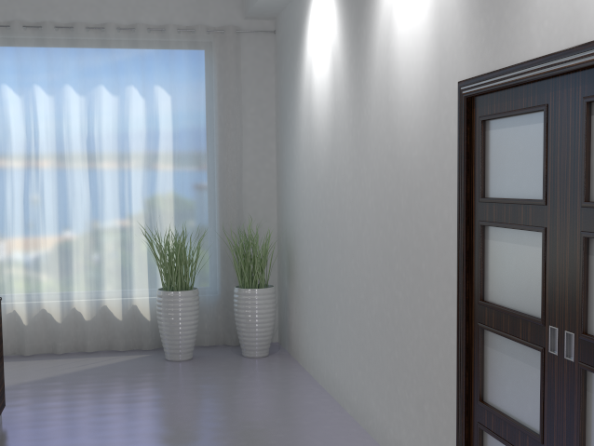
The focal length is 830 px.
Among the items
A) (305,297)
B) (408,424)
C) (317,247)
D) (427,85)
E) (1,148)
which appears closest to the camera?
(427,85)

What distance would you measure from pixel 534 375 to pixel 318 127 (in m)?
3.59

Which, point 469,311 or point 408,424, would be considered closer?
point 469,311

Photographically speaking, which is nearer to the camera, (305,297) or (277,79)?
(305,297)

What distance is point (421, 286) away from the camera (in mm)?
4287

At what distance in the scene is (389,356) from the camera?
4.82 meters

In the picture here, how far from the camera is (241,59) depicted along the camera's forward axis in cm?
813

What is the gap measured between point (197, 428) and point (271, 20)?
4363 mm

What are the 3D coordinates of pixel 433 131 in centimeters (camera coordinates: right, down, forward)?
(67, -45, 409)

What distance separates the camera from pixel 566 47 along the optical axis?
287 cm

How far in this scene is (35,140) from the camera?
25.3 ft

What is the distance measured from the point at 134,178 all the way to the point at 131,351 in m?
1.67

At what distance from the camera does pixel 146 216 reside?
25.9 feet

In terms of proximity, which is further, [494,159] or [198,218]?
[198,218]

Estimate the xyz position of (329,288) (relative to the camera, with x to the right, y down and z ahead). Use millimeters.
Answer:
(242, 492, 6218)

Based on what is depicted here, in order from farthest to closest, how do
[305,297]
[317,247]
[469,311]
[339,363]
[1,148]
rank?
[1,148]
[305,297]
[317,247]
[339,363]
[469,311]

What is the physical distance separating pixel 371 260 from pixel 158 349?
3.54 metres

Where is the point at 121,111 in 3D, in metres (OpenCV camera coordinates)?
(-1.66, -1.06, 7.84)

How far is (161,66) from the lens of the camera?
7.92 metres

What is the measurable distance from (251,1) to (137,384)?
141 inches

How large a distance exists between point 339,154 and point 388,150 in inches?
43.3

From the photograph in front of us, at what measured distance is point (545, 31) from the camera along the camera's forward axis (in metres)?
3.01

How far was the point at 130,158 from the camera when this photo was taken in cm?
791
